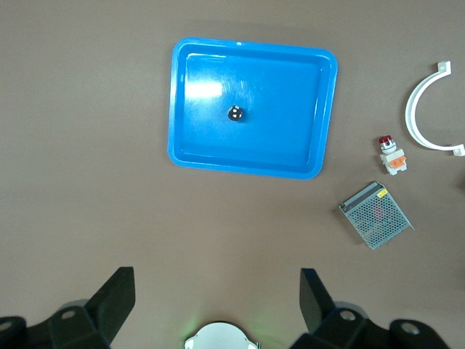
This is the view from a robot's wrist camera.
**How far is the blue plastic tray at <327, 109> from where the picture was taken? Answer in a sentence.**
The blue plastic tray at <327, 109> sits 57.8 cm from the camera.

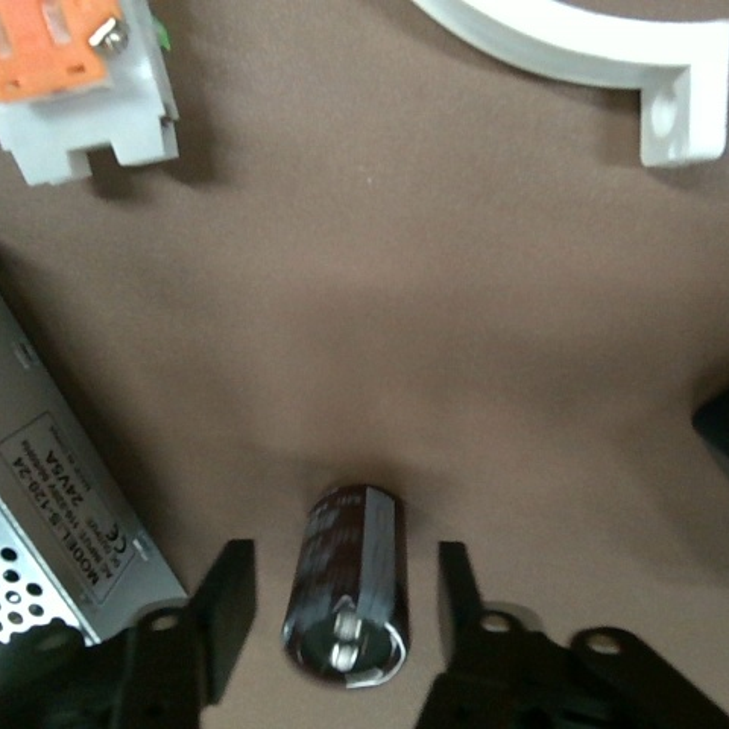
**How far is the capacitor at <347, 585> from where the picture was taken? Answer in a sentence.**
The capacitor at <347, 585> sits 13.1 cm from the camera.

